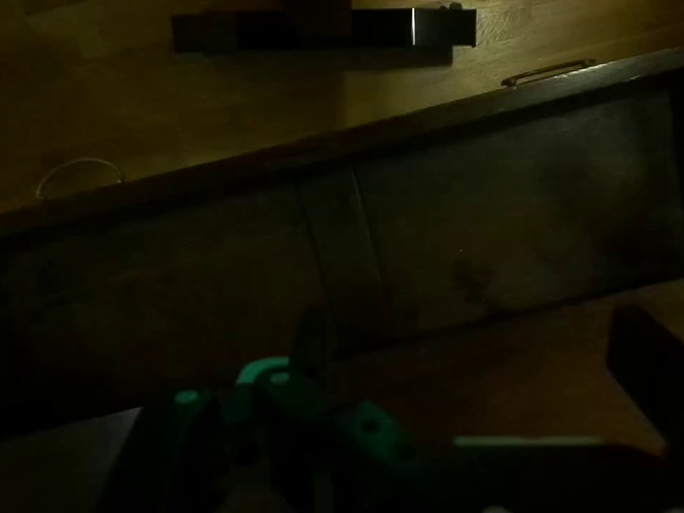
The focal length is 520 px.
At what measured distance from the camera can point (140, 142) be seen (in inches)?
49.90

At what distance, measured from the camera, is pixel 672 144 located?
1.949 ft

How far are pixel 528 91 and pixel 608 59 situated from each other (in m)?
0.870

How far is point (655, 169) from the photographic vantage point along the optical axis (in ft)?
1.967

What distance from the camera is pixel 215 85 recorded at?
1.230 m

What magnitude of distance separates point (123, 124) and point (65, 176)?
0.192 metres

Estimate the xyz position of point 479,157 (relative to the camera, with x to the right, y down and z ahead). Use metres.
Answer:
(0.159, -0.113, 0.592)

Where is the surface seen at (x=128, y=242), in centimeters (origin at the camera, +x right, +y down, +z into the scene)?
(-24.1, -1.6, 61.0)

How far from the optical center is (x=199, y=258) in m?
0.617

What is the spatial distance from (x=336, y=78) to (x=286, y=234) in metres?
0.724

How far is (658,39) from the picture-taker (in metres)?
1.187

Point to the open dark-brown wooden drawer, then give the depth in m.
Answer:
[521,196], 0.605 m

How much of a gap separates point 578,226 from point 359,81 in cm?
74.9

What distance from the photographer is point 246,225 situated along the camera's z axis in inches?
23.88

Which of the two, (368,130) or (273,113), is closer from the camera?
(368,130)

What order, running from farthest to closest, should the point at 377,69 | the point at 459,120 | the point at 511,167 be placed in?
the point at 377,69 > the point at 511,167 > the point at 459,120

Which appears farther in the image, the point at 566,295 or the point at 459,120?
the point at 566,295

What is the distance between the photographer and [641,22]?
117.9 cm
